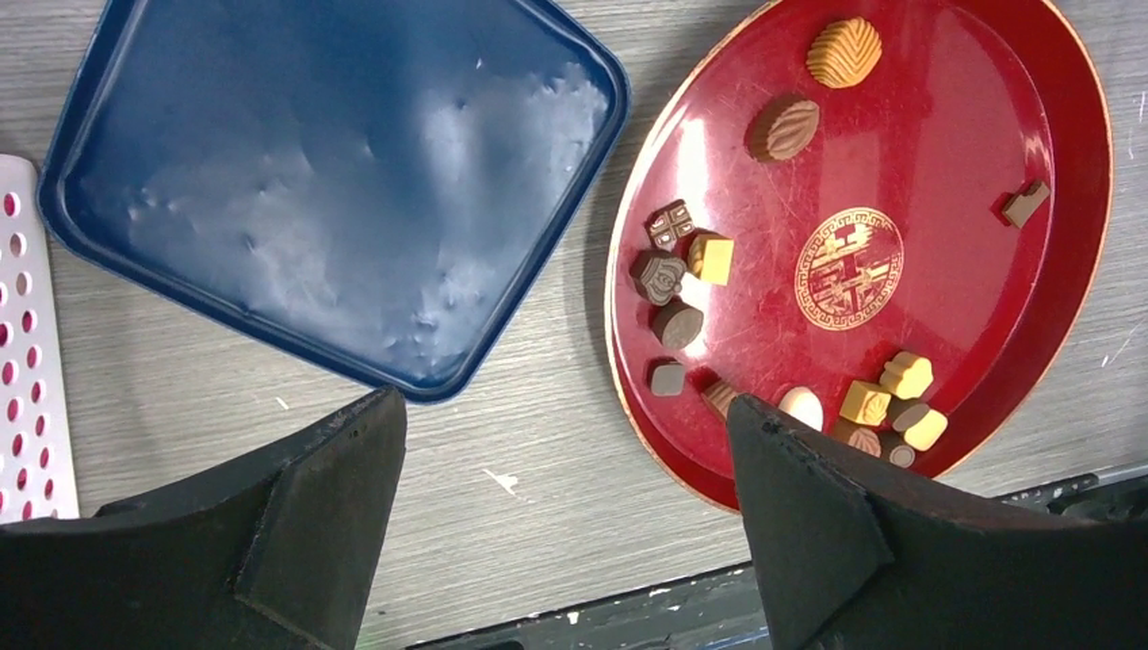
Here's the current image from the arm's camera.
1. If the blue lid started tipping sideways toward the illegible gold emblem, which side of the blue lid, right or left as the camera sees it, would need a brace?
right
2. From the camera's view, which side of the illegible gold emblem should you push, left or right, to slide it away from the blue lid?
left
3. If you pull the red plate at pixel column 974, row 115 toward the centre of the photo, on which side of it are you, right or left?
left
